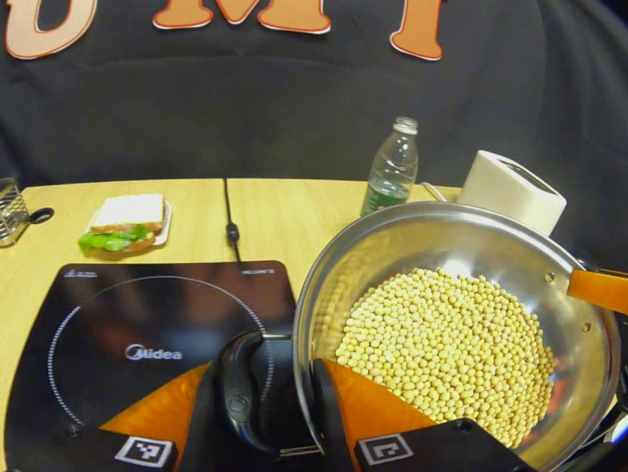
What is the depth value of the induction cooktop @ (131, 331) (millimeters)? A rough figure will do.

Depth: 218 millimetres.

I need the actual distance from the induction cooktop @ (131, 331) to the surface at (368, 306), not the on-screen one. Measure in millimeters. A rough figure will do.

It's about 210 millimetres.

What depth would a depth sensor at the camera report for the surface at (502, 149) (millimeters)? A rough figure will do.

About 772 millimetres.

